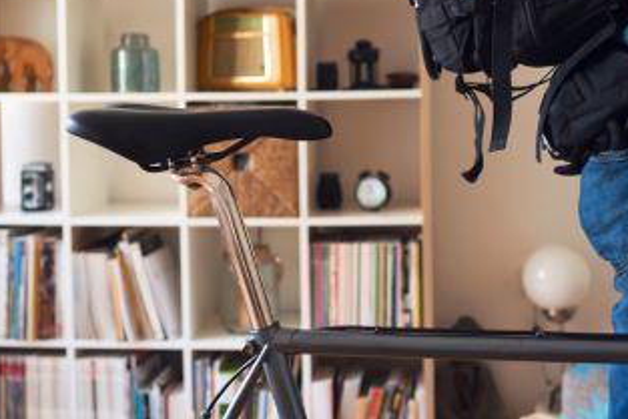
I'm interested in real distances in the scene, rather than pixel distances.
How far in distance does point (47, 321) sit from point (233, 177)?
2.12 ft

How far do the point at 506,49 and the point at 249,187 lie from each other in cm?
176

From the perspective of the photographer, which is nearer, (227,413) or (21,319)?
(227,413)

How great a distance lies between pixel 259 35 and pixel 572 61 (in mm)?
1851

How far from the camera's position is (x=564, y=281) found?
284cm

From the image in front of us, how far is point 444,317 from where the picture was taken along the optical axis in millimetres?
3173

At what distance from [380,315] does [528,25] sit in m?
1.80

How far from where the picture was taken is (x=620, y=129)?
40.6 inches

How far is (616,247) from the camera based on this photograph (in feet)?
3.47

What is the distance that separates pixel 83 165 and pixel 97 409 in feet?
2.15

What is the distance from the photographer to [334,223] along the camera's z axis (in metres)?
2.75

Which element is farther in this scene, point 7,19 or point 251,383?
point 7,19

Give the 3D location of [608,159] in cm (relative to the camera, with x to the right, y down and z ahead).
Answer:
(29, -5, 106)

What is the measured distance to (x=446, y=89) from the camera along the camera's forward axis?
3.08m

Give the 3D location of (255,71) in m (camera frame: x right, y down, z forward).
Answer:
(-0.15, -0.37, 2.84)

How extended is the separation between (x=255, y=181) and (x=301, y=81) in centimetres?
29

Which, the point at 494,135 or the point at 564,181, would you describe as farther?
the point at 564,181

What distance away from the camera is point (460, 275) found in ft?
10.3

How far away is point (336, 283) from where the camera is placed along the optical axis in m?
2.78

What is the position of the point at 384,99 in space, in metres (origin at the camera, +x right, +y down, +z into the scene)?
(0.19, -0.30, 2.90)

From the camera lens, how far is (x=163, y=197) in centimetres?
322
